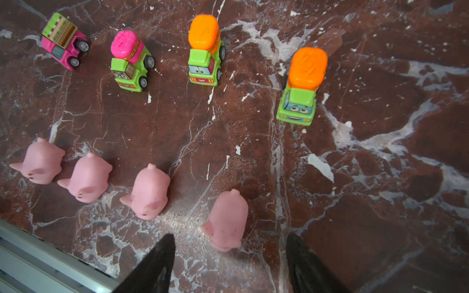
How far past the fingertips, in the pointing direction, is the small pink plastic pig at pixel (147,200) (m)? 0.051
What up/down adjustment of the end effector, in its own frame, centers it on the orange-topped car at pixel (297,106) (m)? up by 0.056
In which direction and by how much should the end effector translate sideways to align with the small pink plastic pig at pixel (147,200) (m)? left by 0.070
How far ahead, along the approach direction, is the orange-topped car at pixel (297,106) from the gripper fingers (m)? 0.067
Sideways distance, fingertips to the orange-topped car at pixel (297,106) (m)? right by 0.056
